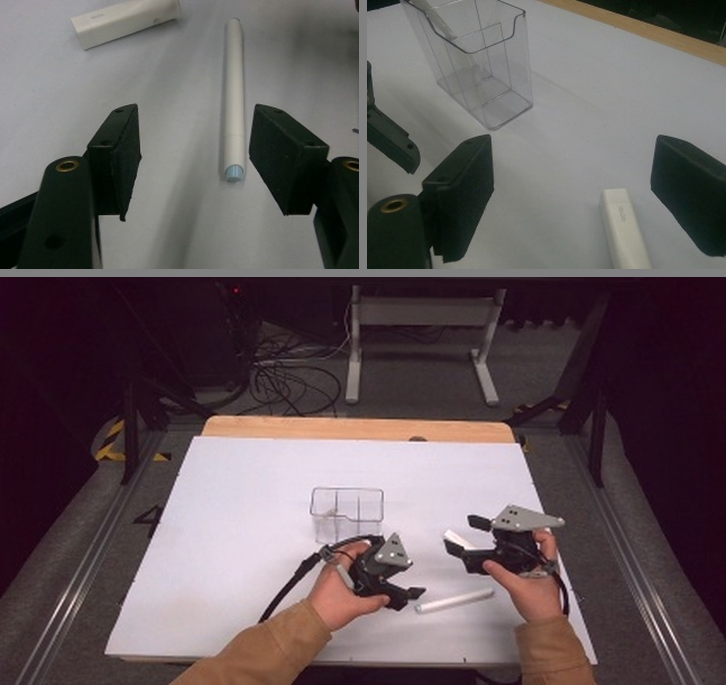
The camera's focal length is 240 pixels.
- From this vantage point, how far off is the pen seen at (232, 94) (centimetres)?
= 17.9
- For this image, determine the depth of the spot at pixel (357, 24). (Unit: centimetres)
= 24.0
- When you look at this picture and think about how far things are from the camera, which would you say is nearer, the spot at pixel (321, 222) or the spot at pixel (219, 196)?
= spot at pixel (321, 222)
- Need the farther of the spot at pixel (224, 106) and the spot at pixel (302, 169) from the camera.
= spot at pixel (224, 106)
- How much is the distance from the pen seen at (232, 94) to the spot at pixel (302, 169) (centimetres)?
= 11.0
